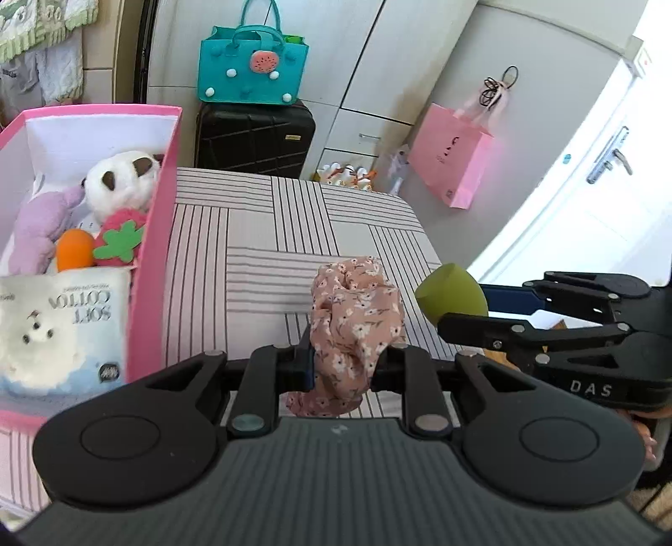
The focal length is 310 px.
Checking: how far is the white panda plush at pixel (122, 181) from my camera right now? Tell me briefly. Somewhere near 22.5 centimeters.
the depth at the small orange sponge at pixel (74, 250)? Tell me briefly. 18.4 centimeters or so.
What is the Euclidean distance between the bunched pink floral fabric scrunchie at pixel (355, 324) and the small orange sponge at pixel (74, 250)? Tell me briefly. It's about 22.8 centimeters.
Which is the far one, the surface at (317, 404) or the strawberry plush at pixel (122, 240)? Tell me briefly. The strawberry plush at pixel (122, 240) is further away.
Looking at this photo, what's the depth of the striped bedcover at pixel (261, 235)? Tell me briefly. It's about 33.4 centimeters away.
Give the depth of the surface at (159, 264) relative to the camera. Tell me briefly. Maybe 21.3 centimeters.
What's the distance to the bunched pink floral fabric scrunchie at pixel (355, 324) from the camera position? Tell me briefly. Its depth is about 11.7 centimeters.
